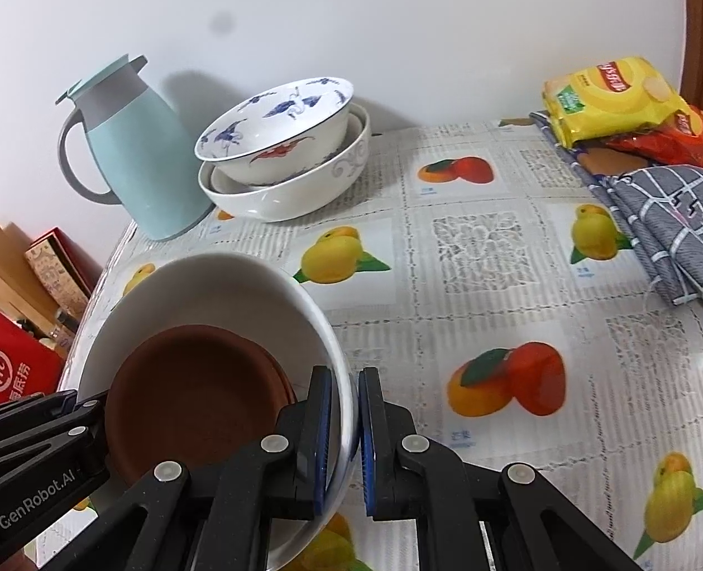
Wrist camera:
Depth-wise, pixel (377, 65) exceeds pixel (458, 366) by 15 cm.
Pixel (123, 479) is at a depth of 9 cm.
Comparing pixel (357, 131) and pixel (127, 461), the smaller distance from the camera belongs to pixel (127, 461).
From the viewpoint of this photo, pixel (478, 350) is 22 cm away.
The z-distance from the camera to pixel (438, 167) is 36 cm.
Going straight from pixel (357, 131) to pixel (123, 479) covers 34 cm.
